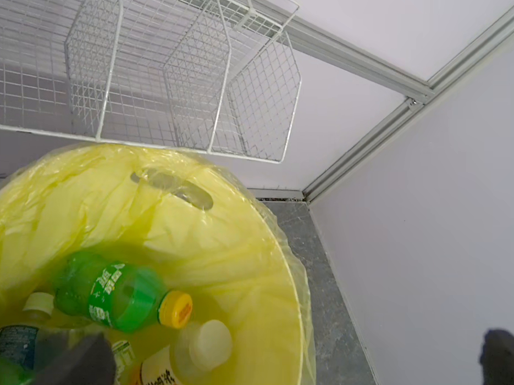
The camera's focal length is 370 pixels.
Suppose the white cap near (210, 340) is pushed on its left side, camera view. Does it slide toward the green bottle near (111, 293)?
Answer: no
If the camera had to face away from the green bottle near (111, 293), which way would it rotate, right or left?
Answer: right
